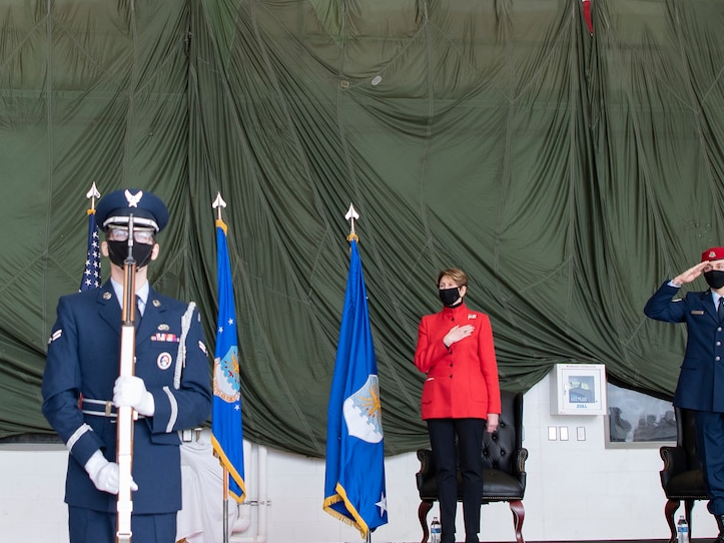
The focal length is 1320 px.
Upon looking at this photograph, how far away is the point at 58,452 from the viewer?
925cm

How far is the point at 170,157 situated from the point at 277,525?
8.96 ft

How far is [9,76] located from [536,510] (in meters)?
5.03

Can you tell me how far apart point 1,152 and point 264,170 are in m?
1.92

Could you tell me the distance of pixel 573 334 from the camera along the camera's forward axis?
10.0 m

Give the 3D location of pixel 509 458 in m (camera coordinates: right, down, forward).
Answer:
(0.88, 1.13, 8.31)

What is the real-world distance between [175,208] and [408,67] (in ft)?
6.94

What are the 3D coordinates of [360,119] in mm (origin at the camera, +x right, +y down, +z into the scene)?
(-16, -1147, 9882)

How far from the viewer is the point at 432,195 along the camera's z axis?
32.6 feet

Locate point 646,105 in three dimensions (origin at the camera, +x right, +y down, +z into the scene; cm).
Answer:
(219, -130, 1036)

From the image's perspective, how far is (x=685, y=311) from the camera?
7.30m

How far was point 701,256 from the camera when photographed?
10.1 m

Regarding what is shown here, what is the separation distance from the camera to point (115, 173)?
9.43 m

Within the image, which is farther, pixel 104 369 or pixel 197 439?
pixel 197 439

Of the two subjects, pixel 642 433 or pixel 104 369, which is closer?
pixel 104 369

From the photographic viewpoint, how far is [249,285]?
375 inches

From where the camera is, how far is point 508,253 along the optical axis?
10.0 m

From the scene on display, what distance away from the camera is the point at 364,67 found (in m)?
9.97

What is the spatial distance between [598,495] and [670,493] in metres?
2.63

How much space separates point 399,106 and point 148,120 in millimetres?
1902
